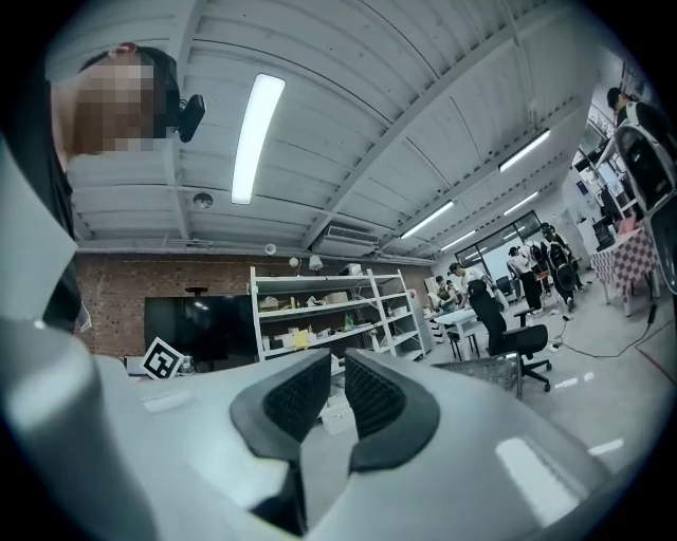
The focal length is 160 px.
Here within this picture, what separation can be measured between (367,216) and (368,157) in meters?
1.312

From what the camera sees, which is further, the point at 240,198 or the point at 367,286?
the point at 367,286

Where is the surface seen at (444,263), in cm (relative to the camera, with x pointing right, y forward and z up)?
(402.9, 537.2, 27.2)

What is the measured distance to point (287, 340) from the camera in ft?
5.263

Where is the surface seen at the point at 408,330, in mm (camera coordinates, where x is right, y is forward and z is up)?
(1548, 3215, -1313)

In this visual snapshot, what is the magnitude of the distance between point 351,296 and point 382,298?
65.9cm

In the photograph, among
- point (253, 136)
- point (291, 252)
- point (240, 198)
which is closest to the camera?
point (253, 136)

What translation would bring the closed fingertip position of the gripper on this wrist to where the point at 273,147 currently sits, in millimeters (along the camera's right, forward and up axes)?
(-663, 1219, 1326)

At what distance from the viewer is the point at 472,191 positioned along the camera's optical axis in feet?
8.487

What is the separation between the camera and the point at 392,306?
3.575 m

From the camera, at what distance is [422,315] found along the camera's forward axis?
3.444m

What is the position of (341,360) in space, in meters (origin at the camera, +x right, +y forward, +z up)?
(0.037, 2.102, -1.296)

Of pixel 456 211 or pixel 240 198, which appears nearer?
pixel 240 198

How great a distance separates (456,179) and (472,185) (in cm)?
31.3

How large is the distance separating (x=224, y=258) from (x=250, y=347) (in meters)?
1.438

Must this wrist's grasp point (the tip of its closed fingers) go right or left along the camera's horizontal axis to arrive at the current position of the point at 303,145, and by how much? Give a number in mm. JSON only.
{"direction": "left", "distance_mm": 366}

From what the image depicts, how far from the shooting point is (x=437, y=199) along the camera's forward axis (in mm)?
2697

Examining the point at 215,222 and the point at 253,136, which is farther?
the point at 215,222

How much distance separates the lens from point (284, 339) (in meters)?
1.601

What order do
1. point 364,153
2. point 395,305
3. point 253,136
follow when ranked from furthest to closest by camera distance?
1. point 395,305
2. point 364,153
3. point 253,136

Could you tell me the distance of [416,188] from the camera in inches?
93.75

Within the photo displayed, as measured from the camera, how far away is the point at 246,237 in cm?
254.7

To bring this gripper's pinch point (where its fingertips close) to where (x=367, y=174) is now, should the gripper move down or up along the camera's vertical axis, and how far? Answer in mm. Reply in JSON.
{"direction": "up", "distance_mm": 1203}

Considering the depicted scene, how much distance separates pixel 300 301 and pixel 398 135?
101.80 inches

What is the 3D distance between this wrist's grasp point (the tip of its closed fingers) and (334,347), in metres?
2.767

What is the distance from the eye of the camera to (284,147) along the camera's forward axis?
1358mm

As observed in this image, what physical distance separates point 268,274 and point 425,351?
351.5 cm
